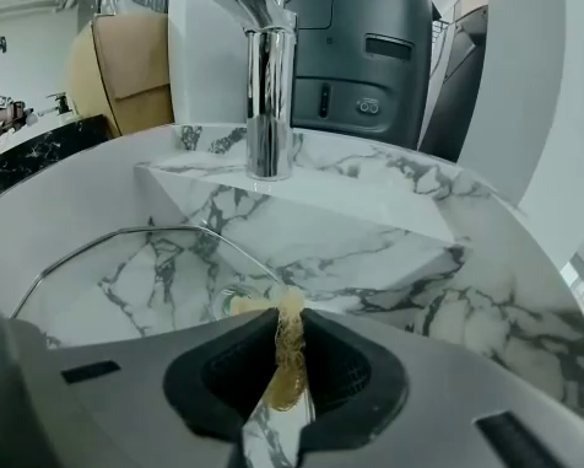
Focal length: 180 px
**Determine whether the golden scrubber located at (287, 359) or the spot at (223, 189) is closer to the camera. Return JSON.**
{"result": "golden scrubber located at (287, 359)"}

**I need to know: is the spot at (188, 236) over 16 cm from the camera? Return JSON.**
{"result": true}

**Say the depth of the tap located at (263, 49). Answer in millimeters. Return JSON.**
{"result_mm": 104}

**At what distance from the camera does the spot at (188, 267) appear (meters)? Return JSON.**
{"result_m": 0.240}

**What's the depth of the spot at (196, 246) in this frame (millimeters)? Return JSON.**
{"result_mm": 247}

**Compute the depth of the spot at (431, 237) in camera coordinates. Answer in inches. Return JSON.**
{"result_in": 4.7}

